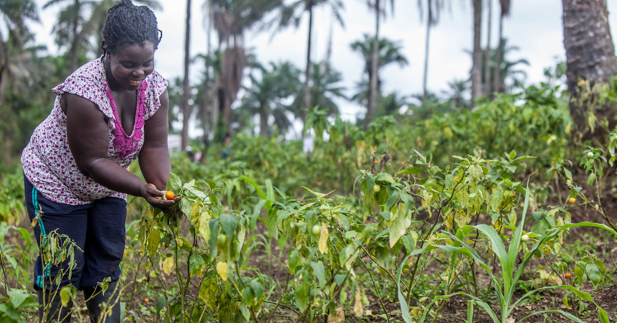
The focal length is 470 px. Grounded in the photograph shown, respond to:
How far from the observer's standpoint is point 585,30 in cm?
398

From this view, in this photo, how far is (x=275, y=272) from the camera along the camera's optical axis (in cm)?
321

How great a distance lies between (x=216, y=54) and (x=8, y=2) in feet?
47.5

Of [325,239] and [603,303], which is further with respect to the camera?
[603,303]

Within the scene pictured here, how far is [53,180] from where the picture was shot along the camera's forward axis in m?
1.74

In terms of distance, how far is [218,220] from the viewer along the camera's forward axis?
129cm

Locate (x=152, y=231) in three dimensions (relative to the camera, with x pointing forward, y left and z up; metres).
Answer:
(1.65, 0.54, -0.24)

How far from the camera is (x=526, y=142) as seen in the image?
12.4ft

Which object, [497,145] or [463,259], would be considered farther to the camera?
[497,145]

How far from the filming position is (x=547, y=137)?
11.2ft

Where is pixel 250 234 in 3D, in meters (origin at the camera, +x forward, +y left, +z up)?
(3.99, 0.49, -0.62)

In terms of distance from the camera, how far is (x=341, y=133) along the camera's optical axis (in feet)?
13.5

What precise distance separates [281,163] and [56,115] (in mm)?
3404

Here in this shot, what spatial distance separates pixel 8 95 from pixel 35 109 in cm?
175

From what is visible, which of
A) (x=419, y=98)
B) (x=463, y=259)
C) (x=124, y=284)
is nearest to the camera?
(x=463, y=259)

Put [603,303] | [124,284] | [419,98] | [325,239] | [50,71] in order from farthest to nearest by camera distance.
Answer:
[419,98], [50,71], [124,284], [603,303], [325,239]

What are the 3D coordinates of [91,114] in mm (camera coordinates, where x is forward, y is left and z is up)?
(1590, 728, 158)

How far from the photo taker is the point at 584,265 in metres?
1.71

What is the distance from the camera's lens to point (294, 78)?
4753 cm

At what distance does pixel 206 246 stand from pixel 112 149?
0.50 meters

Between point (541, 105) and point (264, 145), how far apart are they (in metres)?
3.21

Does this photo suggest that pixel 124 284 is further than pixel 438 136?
No

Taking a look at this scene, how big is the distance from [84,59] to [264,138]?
82.0ft
